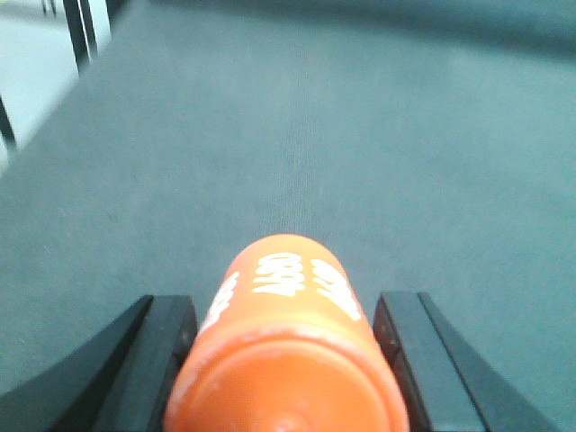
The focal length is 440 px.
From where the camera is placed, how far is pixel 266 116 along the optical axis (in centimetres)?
57.7

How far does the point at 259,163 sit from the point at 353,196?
112mm

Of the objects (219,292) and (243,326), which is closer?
(243,326)

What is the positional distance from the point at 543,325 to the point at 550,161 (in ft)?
0.86

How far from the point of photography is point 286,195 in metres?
0.47

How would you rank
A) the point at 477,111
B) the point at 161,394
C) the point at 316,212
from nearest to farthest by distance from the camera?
the point at 161,394 → the point at 316,212 → the point at 477,111

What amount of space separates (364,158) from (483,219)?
14.5cm

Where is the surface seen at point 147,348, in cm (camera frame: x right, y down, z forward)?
(-2.7, 3.2, 9.4)

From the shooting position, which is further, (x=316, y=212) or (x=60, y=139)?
(x=60, y=139)

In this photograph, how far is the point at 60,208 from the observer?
1.406ft

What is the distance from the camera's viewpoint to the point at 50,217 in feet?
1.38

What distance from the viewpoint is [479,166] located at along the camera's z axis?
538 mm

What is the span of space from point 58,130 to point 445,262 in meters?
0.45

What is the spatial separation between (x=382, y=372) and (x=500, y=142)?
574 mm

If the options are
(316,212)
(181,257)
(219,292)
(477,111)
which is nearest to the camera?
(219,292)

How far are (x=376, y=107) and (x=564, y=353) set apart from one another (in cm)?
36.9

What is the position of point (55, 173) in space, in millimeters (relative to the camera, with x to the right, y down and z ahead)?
(-231, -24, 465)

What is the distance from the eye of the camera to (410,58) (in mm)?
730

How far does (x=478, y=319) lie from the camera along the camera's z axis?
0.38m

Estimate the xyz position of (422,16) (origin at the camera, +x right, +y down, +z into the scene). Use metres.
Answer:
(0.238, -0.297, 0.740)

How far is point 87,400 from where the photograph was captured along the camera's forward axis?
0.07m

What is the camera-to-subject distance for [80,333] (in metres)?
0.34

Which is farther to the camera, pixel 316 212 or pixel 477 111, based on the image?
pixel 477 111
